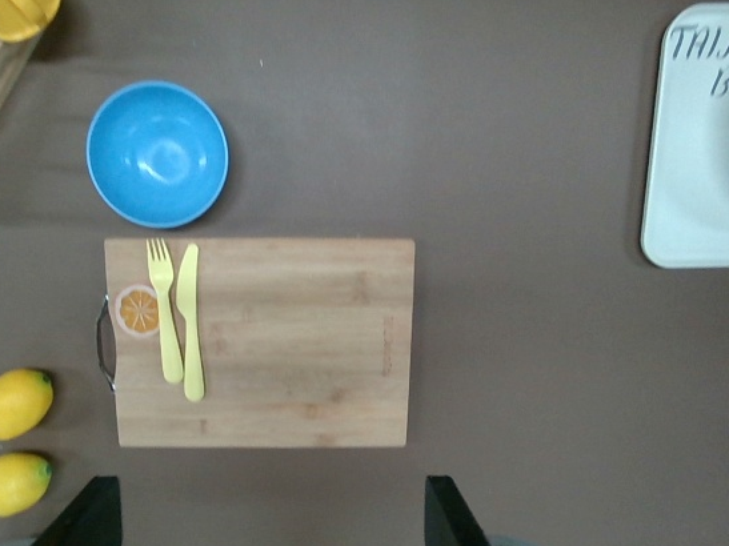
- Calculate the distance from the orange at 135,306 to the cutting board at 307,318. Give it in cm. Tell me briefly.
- 18.7 cm or so.
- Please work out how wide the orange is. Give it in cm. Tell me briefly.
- My estimate is 4.7 cm.
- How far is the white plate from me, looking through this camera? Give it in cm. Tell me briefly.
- 55.8 cm or so.
